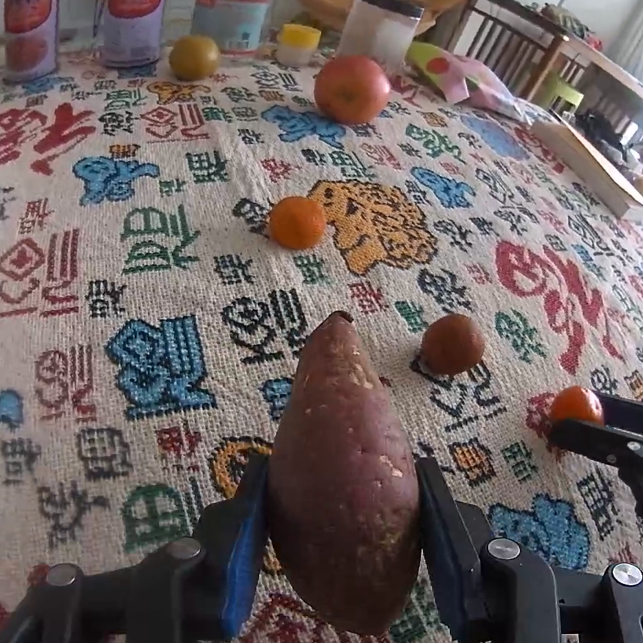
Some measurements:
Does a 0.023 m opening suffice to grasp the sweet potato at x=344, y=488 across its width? no
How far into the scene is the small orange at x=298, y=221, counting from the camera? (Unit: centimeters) 22.7 cm from the camera.
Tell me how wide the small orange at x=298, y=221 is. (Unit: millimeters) roughly 33 mm
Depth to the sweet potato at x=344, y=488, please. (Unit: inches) Estimated at 3.7 in.
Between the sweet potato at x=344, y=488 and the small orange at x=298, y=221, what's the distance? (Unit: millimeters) It's about 172 mm.
